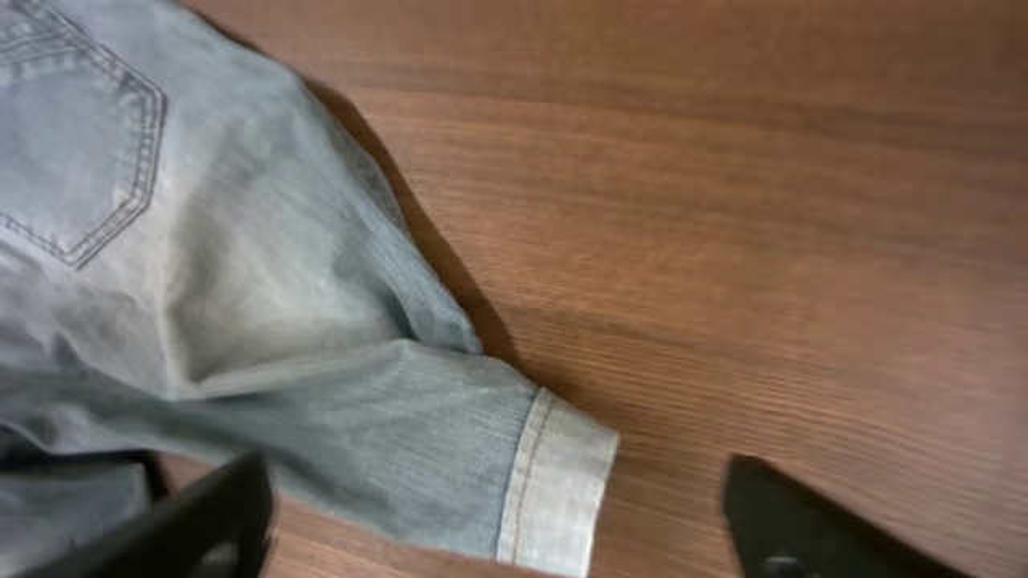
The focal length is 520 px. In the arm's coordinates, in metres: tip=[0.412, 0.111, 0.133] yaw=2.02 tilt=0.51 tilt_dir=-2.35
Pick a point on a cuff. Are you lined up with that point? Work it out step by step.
Cuff: at (566, 447)
Going straight down, the gripper lands at: (570, 379)
Offset right in the picture ≈ 0.001 m
Offset up in the picture ≈ -0.023 m
Picture right, in the arm's axes = (cos(yaw), sin(yaw)) = (cos(2.02), sin(2.02)) = (-0.434, 0.901)
Picture up, in the arm's axes = (-sin(yaw), cos(yaw)) = (-0.901, -0.434)
Move = offset right × picture right + offset up × picture up = 0.001 × (-0.434, 0.901) + (-0.023) × (-0.901, -0.434) = (0.020, 0.011) m
Goal = tip + move = (0.412, 0.111) + (0.020, 0.011) = (0.432, 0.122) m
Distance to move = √(0.020² + 0.011²) = 0.023 m
Lined up (within 0.02 m)? 0.023 ≥ 0.02, so no
